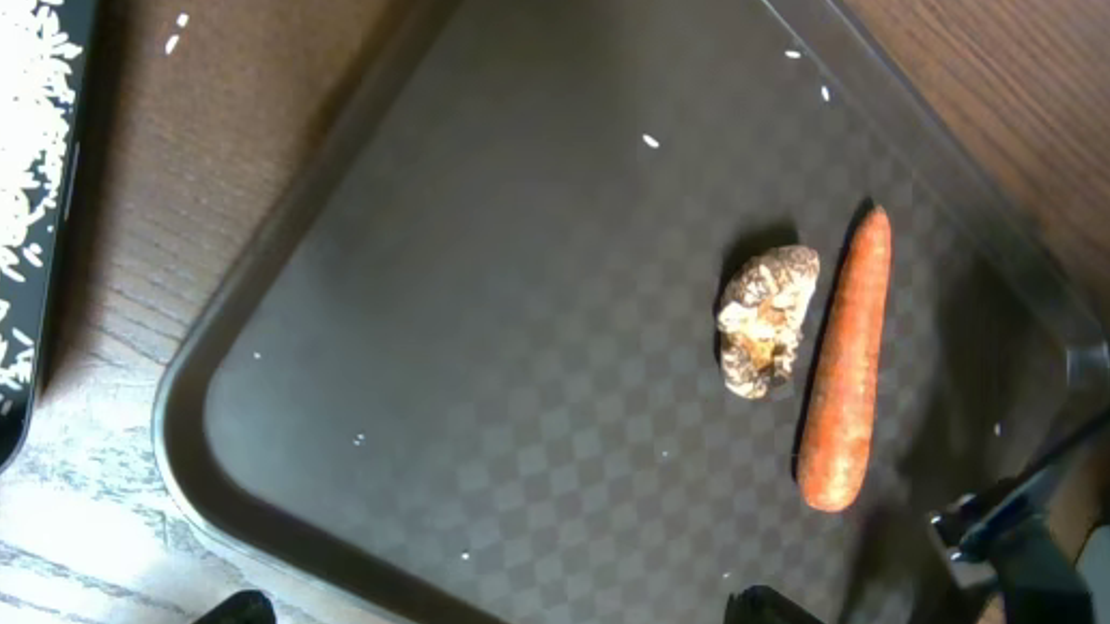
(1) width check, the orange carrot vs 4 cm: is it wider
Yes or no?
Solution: no
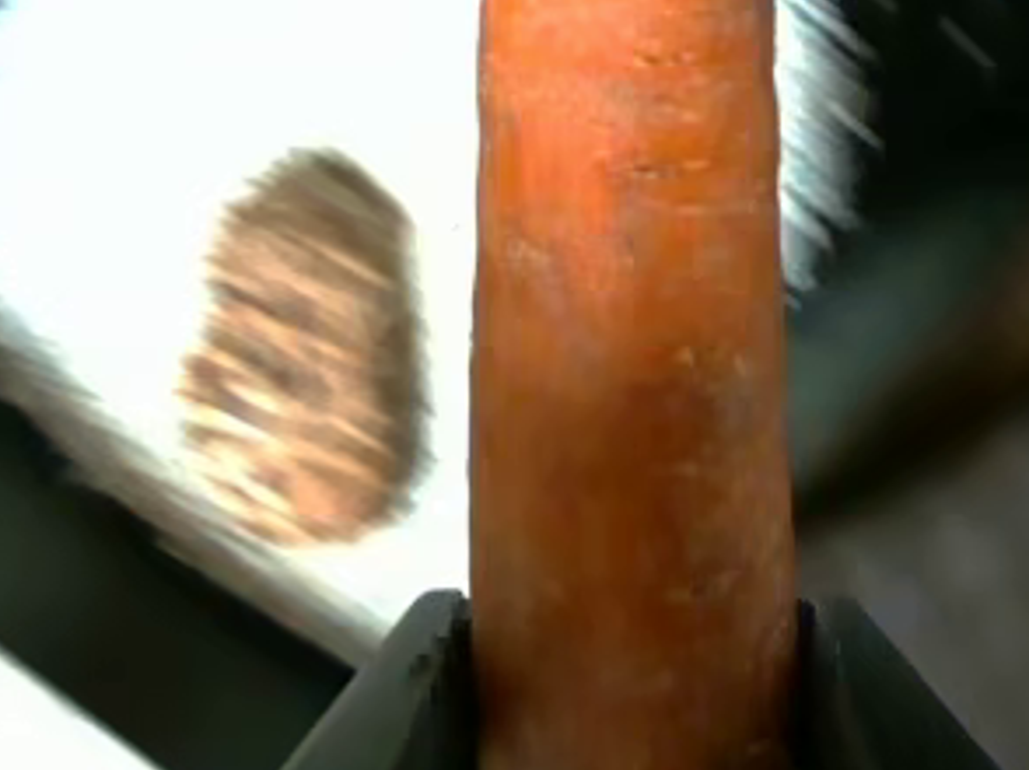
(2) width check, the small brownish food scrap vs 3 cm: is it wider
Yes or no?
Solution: yes
